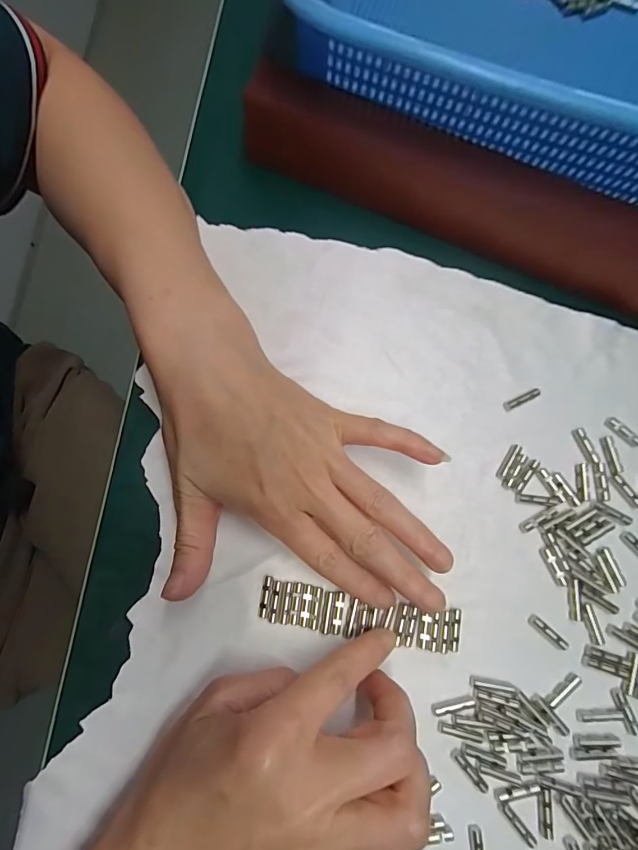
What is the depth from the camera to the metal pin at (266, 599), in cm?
20.4
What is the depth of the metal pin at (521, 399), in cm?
22.6
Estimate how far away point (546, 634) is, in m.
0.20
